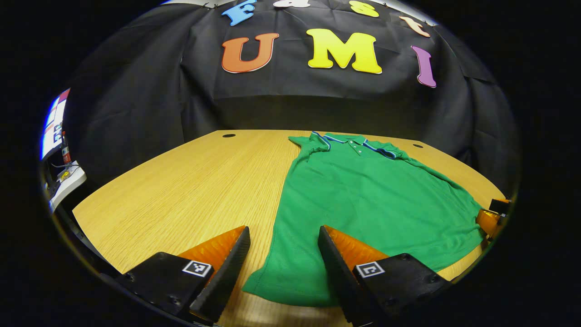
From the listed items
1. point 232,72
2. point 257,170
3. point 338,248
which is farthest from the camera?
point 232,72

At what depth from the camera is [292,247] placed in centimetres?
12.4

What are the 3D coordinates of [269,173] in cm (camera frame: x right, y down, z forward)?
(-3.7, 1.7, 27.0)

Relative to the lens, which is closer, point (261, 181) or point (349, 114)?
point (261, 181)

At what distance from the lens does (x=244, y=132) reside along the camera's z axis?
599 mm

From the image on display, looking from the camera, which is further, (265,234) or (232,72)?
(232,72)

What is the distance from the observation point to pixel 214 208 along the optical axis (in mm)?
173

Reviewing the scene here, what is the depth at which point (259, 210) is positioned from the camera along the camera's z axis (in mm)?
179

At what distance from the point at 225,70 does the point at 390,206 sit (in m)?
0.85

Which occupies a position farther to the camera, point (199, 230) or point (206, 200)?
point (206, 200)

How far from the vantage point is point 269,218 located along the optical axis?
166 mm

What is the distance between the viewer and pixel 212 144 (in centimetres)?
44.4

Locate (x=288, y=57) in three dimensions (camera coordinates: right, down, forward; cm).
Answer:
(-0.4, -57.1, 49.8)

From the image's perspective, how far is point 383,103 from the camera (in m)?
0.51

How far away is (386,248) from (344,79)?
66.9cm

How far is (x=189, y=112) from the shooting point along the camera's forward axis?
606mm

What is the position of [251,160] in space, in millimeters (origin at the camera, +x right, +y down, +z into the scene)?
(-88, -13, 322)

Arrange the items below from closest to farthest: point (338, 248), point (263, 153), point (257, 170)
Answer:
point (338, 248)
point (257, 170)
point (263, 153)

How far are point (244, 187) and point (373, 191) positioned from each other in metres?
0.21

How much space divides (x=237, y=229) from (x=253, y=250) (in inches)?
1.21

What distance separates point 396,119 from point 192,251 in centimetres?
81.0

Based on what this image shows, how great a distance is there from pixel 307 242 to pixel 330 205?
0.07 m

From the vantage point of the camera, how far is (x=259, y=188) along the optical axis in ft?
0.74
